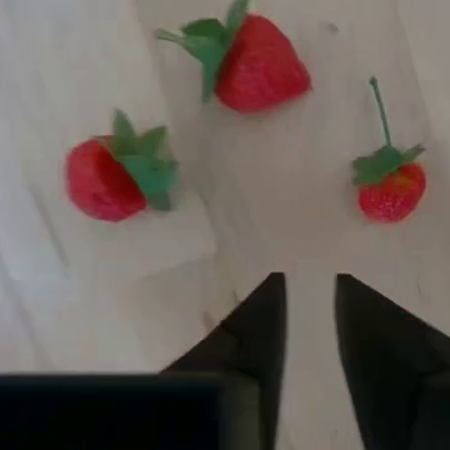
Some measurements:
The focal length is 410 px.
Estimate the distance from the fingertips to the small strawberry near (x=256, y=75). Roughly is fine.
0.07 meters.
